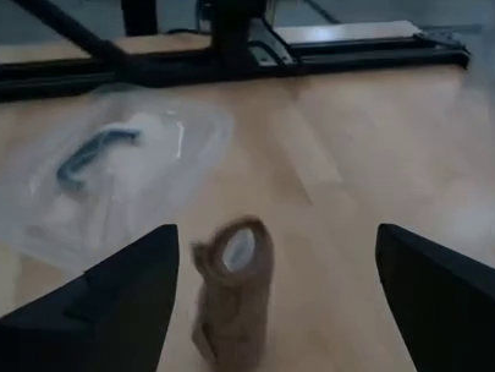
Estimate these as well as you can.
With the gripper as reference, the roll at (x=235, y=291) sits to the left.
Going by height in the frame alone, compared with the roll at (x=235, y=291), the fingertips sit higher.
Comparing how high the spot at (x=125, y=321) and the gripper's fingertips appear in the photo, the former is lower.
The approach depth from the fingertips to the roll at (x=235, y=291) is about 0.07m.
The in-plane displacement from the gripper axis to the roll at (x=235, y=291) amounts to 0.01m left and 0.07m down.
